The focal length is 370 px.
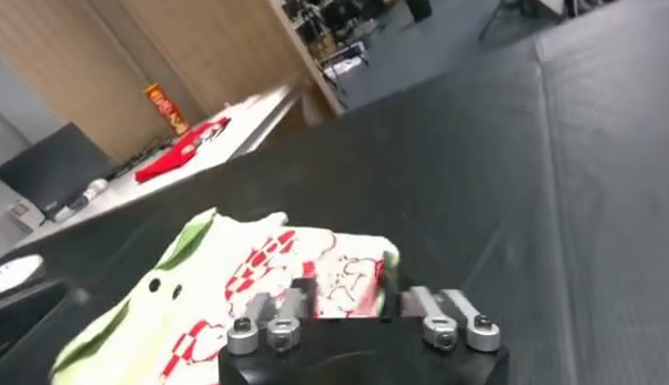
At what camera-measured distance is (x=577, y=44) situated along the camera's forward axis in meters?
0.36

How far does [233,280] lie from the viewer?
0.29 m

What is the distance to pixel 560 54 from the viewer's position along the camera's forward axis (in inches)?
14.27

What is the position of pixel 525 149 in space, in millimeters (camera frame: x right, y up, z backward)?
(146, 33, -278)

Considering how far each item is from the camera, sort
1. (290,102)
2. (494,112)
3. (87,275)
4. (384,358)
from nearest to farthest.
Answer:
(384,358) < (494,112) < (87,275) < (290,102)

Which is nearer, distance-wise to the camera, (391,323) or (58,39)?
(391,323)

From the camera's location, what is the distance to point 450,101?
41.4 centimetres

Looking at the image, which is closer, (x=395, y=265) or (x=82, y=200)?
(x=395, y=265)

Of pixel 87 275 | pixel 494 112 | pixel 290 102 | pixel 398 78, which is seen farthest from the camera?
pixel 398 78

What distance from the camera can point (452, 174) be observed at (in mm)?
305

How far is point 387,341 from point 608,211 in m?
0.14

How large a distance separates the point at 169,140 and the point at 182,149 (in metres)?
0.53

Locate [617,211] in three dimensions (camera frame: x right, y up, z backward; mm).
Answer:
(151, -10, -193)

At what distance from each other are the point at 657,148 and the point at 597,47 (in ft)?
0.57

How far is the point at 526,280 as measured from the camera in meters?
0.19

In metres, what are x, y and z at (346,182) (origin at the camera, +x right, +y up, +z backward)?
(0.013, 0.011, -0.392)

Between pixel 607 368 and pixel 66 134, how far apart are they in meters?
1.82

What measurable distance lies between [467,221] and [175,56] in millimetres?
1521

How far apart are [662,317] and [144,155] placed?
5.385 feet

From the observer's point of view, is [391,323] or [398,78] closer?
[391,323]

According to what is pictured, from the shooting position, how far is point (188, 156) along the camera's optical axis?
94.6cm

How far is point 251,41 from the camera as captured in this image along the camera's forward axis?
1429mm

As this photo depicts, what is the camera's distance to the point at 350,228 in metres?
0.32
